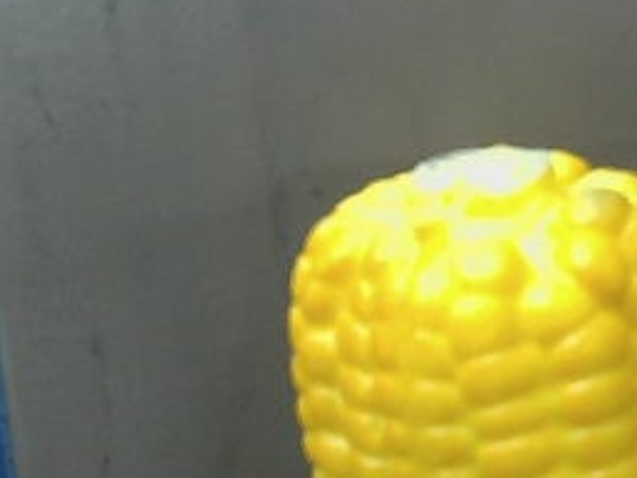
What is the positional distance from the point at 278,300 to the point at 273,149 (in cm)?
2.2

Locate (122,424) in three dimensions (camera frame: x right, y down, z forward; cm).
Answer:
(-2.9, 2.7, 17.6)

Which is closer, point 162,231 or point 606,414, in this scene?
point 606,414

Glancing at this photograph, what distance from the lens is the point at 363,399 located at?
12.2 cm

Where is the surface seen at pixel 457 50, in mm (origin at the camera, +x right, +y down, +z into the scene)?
(19, -25, 152)

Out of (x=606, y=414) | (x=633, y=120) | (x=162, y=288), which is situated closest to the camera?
(x=606, y=414)

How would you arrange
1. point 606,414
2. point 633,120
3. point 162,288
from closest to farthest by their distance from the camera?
point 606,414, point 633,120, point 162,288

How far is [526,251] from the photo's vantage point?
11.5cm

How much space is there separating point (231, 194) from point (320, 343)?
42 mm

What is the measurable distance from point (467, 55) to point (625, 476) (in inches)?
2.44

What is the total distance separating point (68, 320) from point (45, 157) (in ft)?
0.080

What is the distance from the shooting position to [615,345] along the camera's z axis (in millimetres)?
113

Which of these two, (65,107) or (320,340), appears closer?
(320,340)

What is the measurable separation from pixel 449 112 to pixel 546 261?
1.77 inches

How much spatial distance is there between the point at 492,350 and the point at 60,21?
0.083 meters

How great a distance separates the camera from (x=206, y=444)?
0.571 ft

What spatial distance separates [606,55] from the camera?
14.8 cm

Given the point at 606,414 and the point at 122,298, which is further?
the point at 122,298

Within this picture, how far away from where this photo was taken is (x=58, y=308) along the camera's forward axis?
0.569ft

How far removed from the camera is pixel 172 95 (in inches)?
6.37

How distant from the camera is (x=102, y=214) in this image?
0.552 feet

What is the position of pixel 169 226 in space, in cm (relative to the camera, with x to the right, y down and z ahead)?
(-2.1, -0.2, 16.7)

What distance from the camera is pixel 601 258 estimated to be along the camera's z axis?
0.372ft
